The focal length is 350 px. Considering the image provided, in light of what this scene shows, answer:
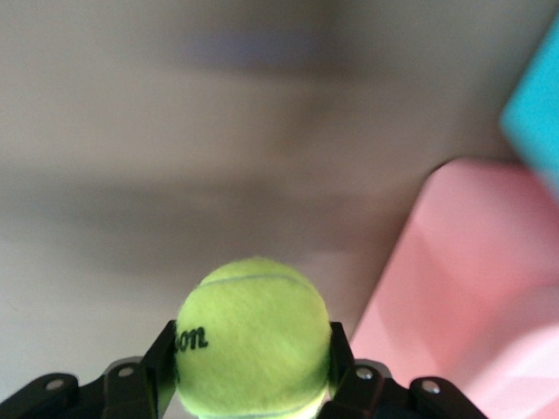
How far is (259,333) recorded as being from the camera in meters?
0.122

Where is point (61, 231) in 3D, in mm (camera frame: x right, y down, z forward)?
(-129, 13, 206)

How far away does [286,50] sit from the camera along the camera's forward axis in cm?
14.2

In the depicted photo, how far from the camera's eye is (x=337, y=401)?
0.094 meters

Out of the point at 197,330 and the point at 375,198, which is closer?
the point at 197,330

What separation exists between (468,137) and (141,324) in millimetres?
252

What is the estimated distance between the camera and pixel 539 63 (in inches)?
5.39

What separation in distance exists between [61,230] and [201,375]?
141 millimetres

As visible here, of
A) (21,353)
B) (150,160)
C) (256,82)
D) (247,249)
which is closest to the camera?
(256,82)

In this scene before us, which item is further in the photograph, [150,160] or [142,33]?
[150,160]

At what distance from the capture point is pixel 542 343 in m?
0.099

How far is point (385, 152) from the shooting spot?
0.171m

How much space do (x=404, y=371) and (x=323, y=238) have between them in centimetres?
8.0

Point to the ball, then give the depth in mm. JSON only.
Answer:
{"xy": [250, 336], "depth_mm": 121}

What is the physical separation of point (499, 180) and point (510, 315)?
0.076m

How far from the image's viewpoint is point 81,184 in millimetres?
185

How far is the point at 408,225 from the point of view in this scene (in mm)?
191

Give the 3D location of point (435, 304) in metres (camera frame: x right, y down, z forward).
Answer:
(0.066, 0.040, 0.148)
